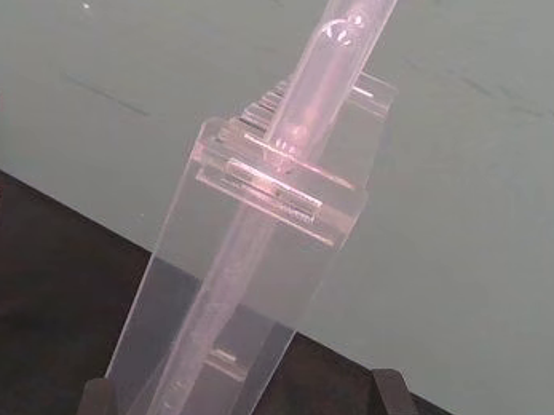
Query: What depth does the camera see pixel (198, 291) at (millimetres)? Use a full sentence.
Result: The photo places pixel (198, 291) at a depth of 177 mm.
Query: What's the camera depth reading for pixel (521, 197) (millimetres)? Use a full sentence.
Result: The camera depth at pixel (521, 197) is 611 mm.
Query: Which is further off, pixel (468, 343) or pixel (248, 329)? Use a full sentence.
Result: Of the two, pixel (468, 343) and pixel (248, 329), the farther is pixel (468, 343).
